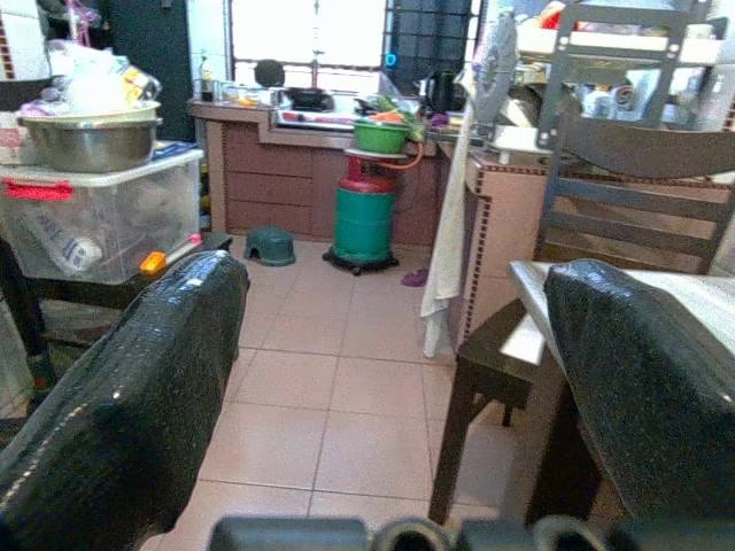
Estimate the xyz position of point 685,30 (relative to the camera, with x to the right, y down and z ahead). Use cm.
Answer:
(67.8, -51.1, 99.5)

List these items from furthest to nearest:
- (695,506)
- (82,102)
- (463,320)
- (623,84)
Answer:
(463,320) > (623,84) > (82,102) > (695,506)

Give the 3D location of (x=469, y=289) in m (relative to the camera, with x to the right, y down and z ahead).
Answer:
(0.270, 0.054, 1.241)

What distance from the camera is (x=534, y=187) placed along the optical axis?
1.101 meters

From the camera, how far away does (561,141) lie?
3.415 feet

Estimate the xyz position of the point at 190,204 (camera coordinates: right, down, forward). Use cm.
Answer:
(-47.5, -17.4, 125.0)

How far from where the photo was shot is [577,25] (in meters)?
0.994

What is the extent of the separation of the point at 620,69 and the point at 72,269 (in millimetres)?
1292

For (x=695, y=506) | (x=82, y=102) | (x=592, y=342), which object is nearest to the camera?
(x=695, y=506)

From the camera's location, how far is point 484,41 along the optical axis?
44.79 inches

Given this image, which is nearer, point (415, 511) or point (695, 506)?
point (695, 506)

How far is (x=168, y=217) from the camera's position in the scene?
3.780 ft

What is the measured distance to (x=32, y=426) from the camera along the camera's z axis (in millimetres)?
57

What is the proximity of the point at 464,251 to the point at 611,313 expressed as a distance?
4.242 ft

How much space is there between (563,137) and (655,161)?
190 mm

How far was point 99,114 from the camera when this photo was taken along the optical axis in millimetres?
927

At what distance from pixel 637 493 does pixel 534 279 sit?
0.371 metres

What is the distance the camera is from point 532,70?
1.108 meters

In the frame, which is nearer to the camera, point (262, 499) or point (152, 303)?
point (152, 303)

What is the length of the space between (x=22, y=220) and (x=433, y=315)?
109.9 cm

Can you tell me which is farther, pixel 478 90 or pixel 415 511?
pixel 478 90

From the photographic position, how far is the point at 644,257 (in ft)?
3.317

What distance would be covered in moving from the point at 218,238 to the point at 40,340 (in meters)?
0.484
